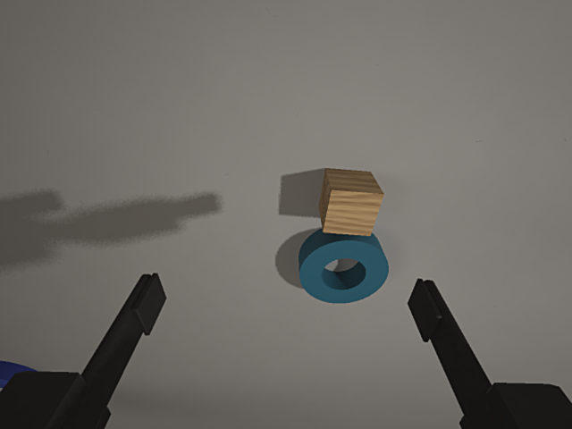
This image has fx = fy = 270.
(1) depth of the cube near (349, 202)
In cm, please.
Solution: Estimated at 15.0 cm.
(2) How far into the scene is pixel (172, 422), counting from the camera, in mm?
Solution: Roughly 389 mm from the viewpoint.
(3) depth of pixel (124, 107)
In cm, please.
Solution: It's 15.1 cm away.
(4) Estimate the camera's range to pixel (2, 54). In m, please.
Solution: It's 0.137 m away.
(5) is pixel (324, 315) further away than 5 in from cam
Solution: Yes
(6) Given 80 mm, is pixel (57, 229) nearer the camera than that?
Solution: No
